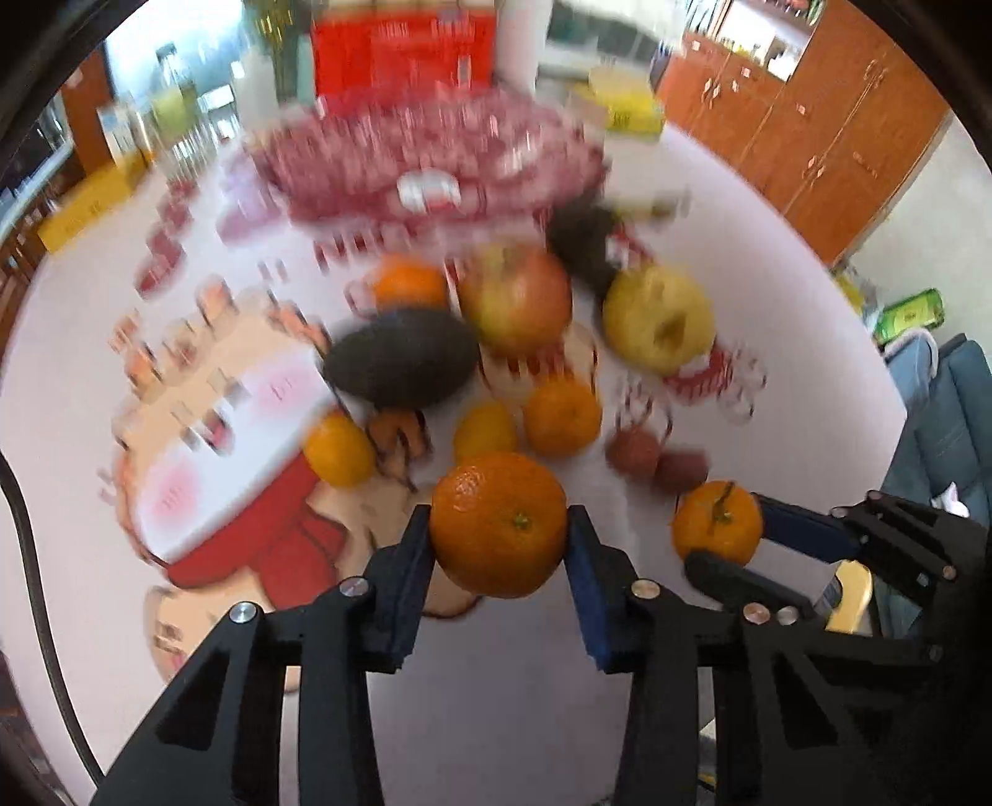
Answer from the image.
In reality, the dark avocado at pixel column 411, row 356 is 2 inches wide.
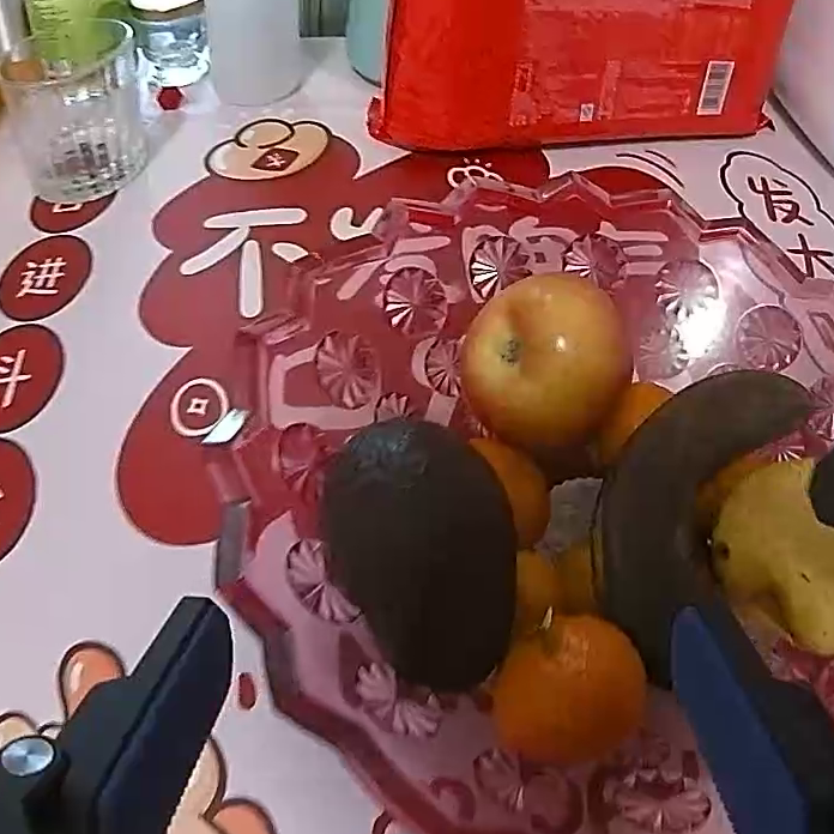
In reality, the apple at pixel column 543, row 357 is 2 inches wide.
